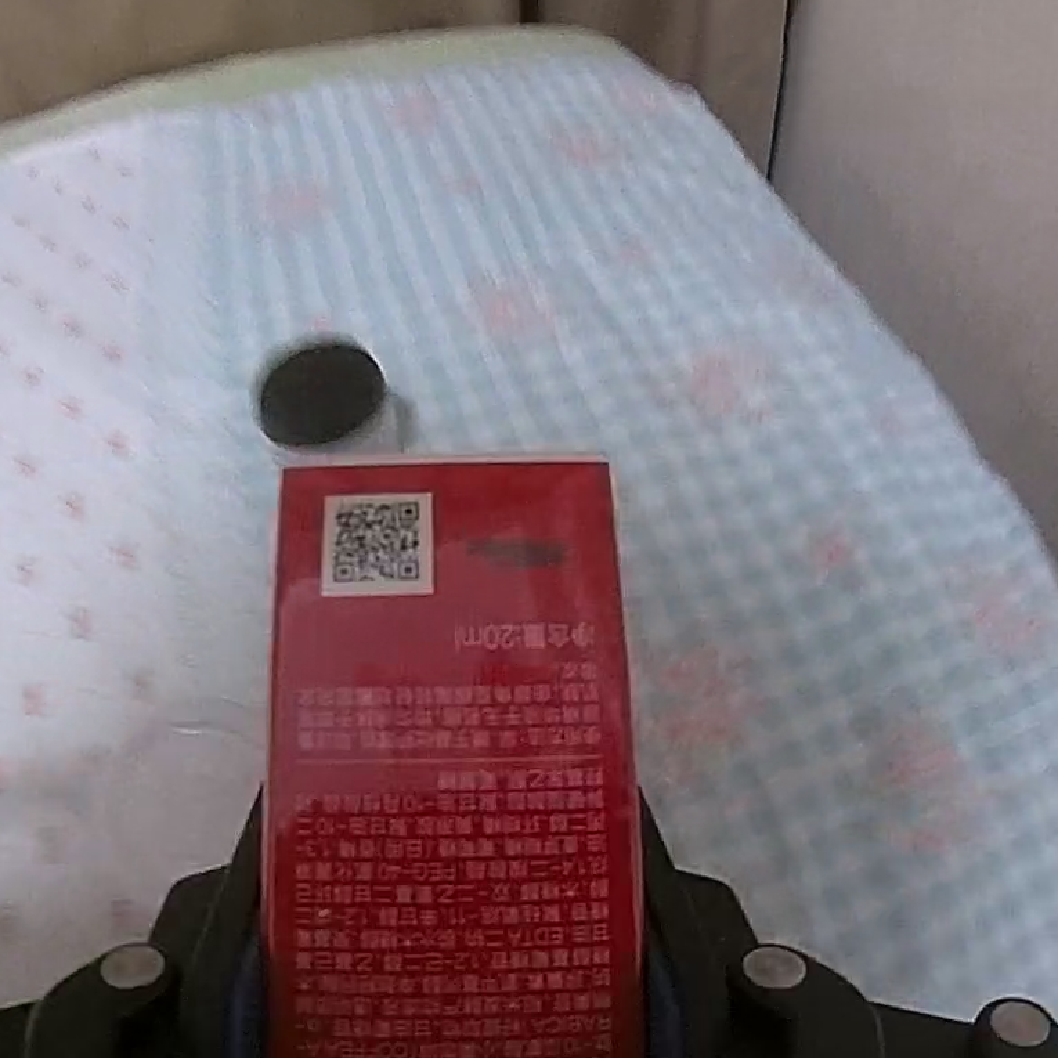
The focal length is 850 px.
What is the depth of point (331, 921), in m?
0.09
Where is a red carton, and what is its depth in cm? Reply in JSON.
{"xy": [454, 847], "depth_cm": 9.0}
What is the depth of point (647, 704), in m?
0.30
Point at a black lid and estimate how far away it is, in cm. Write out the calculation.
Location: (322, 392)
Edges: (258, 415), (380, 372)
Size in pixels = sqrt((380 - 258)^2 + (415 - 372)^2) = 129 px
Actual size: about 5.3 cm
Depth = focal length * actual size / size in pixels = 850 * 5.3 / 129 = 34.9 cm
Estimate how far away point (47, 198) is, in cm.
48.1
